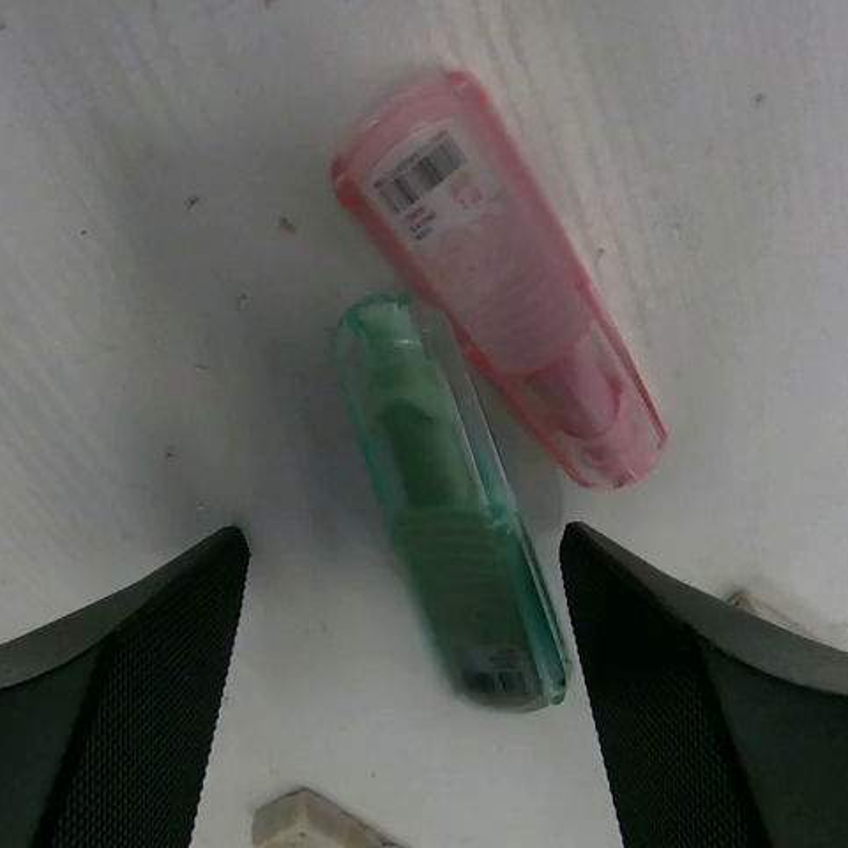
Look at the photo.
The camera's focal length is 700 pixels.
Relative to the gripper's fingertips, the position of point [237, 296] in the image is higher.
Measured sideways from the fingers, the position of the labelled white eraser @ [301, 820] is 1.1 inches to the left.
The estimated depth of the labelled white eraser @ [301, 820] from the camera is 7.6 inches.
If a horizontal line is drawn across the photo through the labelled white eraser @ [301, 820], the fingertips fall above it.
